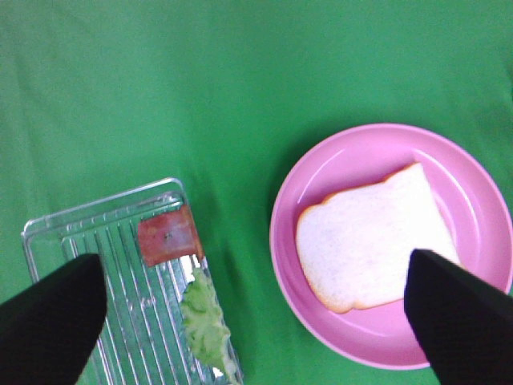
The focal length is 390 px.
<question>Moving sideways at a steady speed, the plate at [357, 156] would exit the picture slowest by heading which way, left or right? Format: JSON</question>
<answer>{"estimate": "left"}</answer>
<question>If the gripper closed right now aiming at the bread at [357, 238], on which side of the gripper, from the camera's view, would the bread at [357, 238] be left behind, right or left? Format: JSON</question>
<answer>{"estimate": "right"}</answer>
